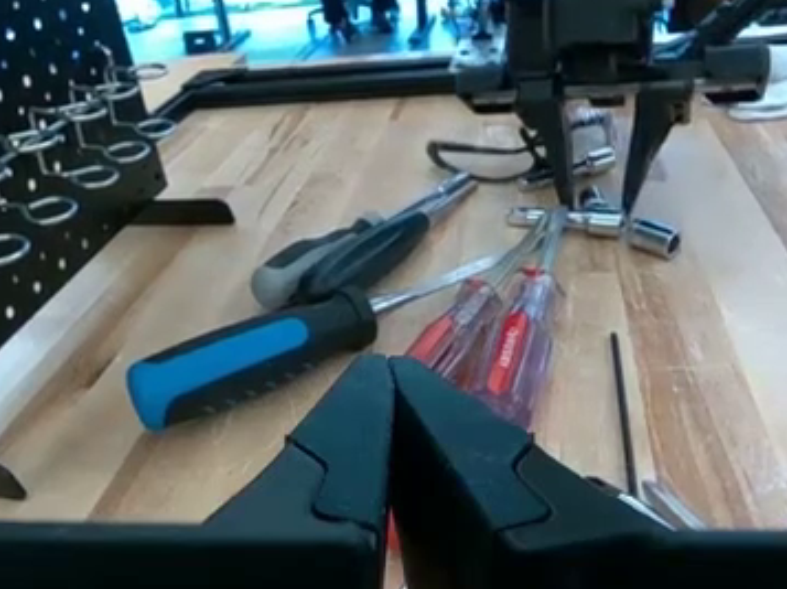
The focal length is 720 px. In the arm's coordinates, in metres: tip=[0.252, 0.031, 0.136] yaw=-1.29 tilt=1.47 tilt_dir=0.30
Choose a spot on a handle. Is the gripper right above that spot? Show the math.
Handle: at (223, 367)
Spot straight below the gripper: below the picture
Offset right in the picture: about -0.074 m
Offset up in the picture: about 0.185 m
Picture right, in the arm's axes = (cos(yaw), sin(yaw)) = (cos(-1.29), sin(-1.29)) = (0.277, -0.961)
Picture up, in the arm's axes = (-sin(yaw), cos(yaw)) = (0.961, 0.277)
Move = offset right * picture right + offset up * picture up = -0.074 * (0.277, -0.961) + 0.185 * (0.961, 0.277) = (0.157, 0.122) m
Goal = tip + move = (0.252, 0.031) + (0.157, 0.122) = (0.409, 0.153) m
Distance to move = sqrt(0.157^2 + 0.122^2) = 0.199 m
Lined up (within 0.02 m)? 0.199 >= 0.02, so no
